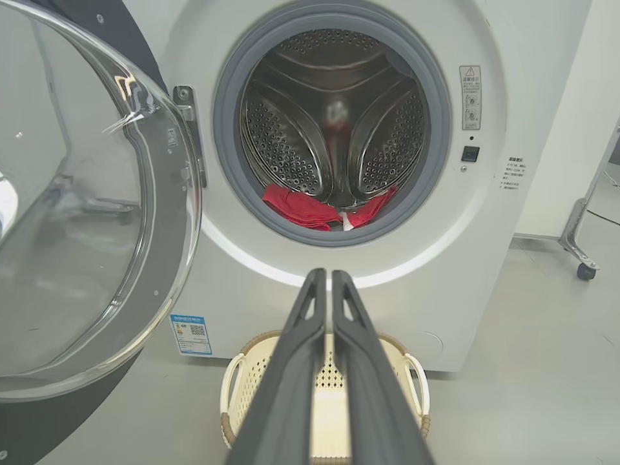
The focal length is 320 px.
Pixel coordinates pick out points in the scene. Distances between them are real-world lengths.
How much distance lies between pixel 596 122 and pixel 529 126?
33.42 inches

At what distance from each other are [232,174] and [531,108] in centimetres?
42.3

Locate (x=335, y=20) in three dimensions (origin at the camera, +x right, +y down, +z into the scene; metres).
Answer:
(0.033, -0.272, 0.412)

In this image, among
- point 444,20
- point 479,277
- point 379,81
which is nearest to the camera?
point 444,20

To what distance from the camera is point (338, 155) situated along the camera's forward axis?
2.692 feet

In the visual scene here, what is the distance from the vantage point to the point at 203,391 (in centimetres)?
60.1

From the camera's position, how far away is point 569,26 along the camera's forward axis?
34.7 cm

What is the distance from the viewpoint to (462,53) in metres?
0.386

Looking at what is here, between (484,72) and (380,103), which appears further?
(380,103)

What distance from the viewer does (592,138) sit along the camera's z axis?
958mm

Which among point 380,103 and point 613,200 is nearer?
point 380,103

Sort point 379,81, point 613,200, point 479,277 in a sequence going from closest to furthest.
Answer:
point 479,277 → point 379,81 → point 613,200

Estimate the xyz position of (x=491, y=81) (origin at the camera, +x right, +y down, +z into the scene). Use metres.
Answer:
(0.232, -0.194, 0.392)

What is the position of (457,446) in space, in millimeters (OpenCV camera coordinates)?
(280, 408, 554)

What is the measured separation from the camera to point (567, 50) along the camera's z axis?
1.175ft

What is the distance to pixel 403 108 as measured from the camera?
74.6 centimetres

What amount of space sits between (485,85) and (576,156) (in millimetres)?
897

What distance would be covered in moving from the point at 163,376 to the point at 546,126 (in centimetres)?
77.2

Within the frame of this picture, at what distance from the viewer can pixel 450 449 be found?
54.8 centimetres

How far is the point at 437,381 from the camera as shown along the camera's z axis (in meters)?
0.678

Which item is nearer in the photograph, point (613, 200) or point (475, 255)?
point (475, 255)

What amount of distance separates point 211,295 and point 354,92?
0.548 m

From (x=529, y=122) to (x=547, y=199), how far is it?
88.3 centimetres
